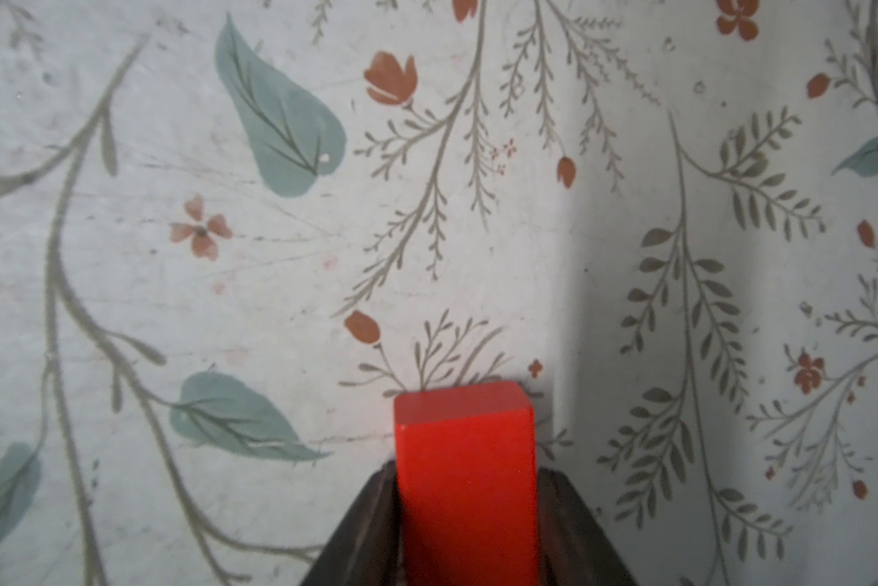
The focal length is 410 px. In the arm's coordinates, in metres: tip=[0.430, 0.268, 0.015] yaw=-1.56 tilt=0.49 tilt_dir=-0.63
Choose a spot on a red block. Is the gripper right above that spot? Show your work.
Red block: at (465, 509)
Going straight down, the gripper lands at: (475, 493)
Offset right in the image: about -0.005 m
Offset up in the image: about 0.004 m
Image right, in the arm's axes = (cos(yaw), sin(yaw)) = (cos(-1.56), sin(-1.56)) = (0.011, -1.000)
Image up, in the arm's axes = (-sin(yaw), cos(yaw)) = (1.000, 0.011)
Move = offset right * image right + offset up * image up = -0.005 * (0.011, -1.000) + 0.004 * (1.000, 0.011) = (0.004, 0.005) m
Target = tip + move = (0.430, 0.268) + (0.004, 0.005) = (0.434, 0.273) m
Length of the move = sqrt(0.004^2 + 0.005^2) = 0.006 m
Lined up (within 0.02 m)? 0.006 < 0.02, so yes
